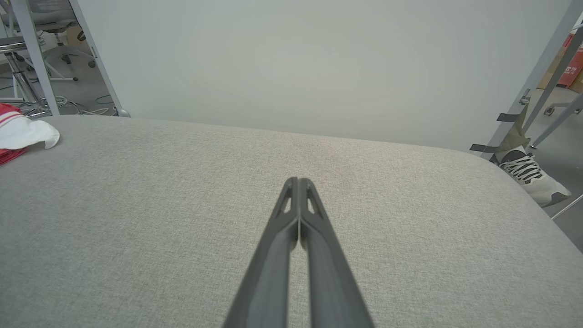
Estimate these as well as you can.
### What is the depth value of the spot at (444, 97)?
53.8 cm

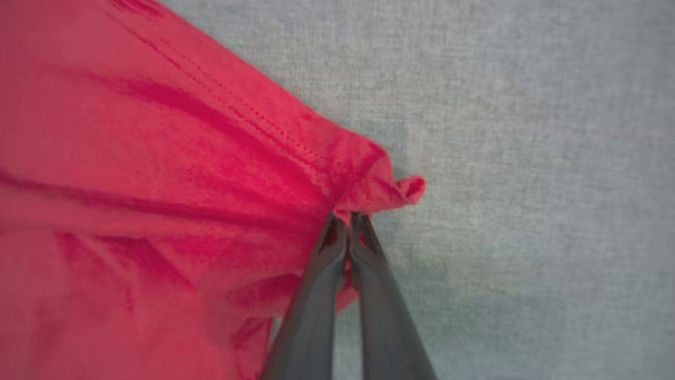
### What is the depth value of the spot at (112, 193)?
10.1 cm

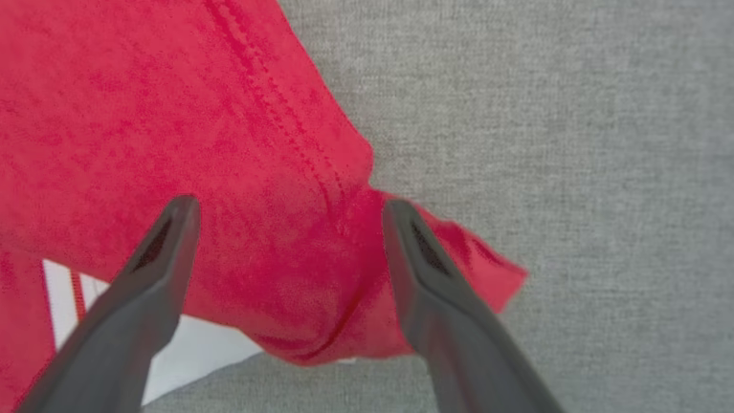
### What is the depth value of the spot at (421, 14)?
14.1 cm

